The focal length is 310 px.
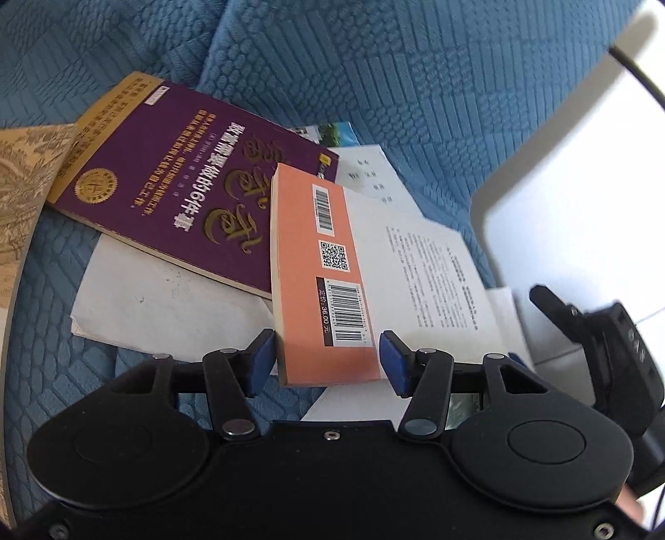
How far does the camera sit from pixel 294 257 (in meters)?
0.168

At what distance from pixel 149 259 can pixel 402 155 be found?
0.258m

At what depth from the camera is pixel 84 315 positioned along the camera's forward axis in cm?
12.6

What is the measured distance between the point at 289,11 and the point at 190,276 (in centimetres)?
20.2

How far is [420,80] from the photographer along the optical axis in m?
0.229

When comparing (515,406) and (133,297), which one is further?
(133,297)

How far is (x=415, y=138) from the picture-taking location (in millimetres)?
287

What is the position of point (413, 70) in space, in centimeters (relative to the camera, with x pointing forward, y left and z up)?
(22.2, -6.8, 16.7)

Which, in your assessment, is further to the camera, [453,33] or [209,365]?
[453,33]

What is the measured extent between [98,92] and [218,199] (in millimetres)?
169

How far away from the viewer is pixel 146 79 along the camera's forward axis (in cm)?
20.1

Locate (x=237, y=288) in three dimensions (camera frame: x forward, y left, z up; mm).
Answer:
(182, 59, -14)

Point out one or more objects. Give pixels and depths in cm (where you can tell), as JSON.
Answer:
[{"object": "purple book", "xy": [174, 186], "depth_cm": 18.1}, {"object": "orange-and-white book", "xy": [315, 270], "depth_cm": 17.0}, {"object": "tan illustrated book", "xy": [20, 186]}, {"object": "blue quilted seat", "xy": [416, 82], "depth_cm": 23.3}]

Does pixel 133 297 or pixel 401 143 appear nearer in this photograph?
pixel 133 297

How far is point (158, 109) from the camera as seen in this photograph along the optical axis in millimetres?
197

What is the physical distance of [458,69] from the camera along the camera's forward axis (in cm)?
21.3

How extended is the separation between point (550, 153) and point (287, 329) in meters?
0.432

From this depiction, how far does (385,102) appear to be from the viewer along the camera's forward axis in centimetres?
25.5
